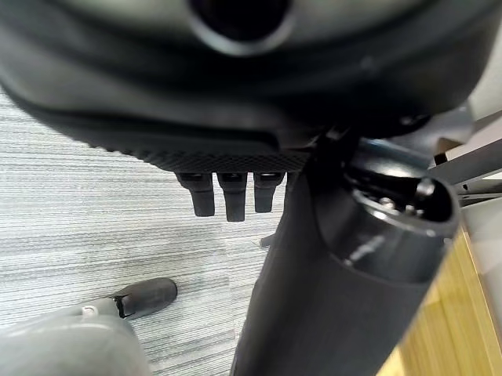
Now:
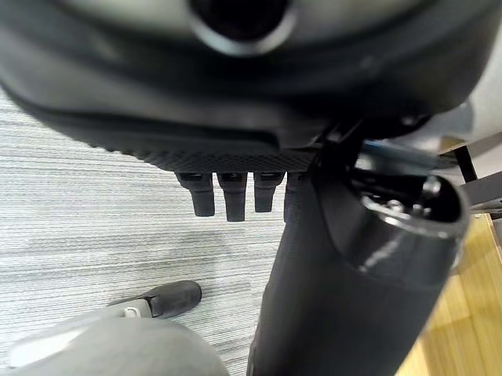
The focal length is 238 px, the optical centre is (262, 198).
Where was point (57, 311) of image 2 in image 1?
[22, 314]
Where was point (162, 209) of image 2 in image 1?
[133, 205]
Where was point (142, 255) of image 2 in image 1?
[112, 253]
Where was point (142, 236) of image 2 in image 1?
[112, 234]
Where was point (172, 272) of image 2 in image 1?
[146, 269]
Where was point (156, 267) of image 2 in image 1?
[128, 265]
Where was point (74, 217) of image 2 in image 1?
[36, 215]
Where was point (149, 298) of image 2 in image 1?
[120, 297]
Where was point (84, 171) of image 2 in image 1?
[46, 167]
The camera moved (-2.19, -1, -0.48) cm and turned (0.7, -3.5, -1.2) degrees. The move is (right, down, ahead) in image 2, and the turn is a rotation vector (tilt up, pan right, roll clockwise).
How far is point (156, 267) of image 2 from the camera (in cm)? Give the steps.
Match in image 1: (128, 265)
Lens distortion: small
With the camera's turn undone = (128, 265) rotated by (-0.7, 3.5, 1.2) degrees = (145, 263)
Parallax in x = 145 - 156 = -11 px
Pixels from centre = 145 - 262 = -117 px
Depth = (focal length × move right - pixels from centre × move ahead) / parallax = (238 × (-2.19) - (-117) × (-0.48)) / (-11) = (-521.22 - 56.16) / (-11) = -577.38 / (-11) = 52.5 cm
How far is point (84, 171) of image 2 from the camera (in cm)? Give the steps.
Match in image 1: (46, 167)
Lens distortion: small
With the camera's turn undone = (46, 167) rotated by (-0.7, 3.5, 1.2) degrees = (72, 167)
Parallax in x = 72 - 84 = -12 px
Pixels from centre = 72 - 262 = -190 px
Depth = (focal length × move right - pixels from centre × move ahead) / parallax = (238 × (-2.19) - (-190) × (-0.48)) / (-12) = (-521.22 - 91.2) / (-12) = -612.42 / (-12) = 51.0 cm
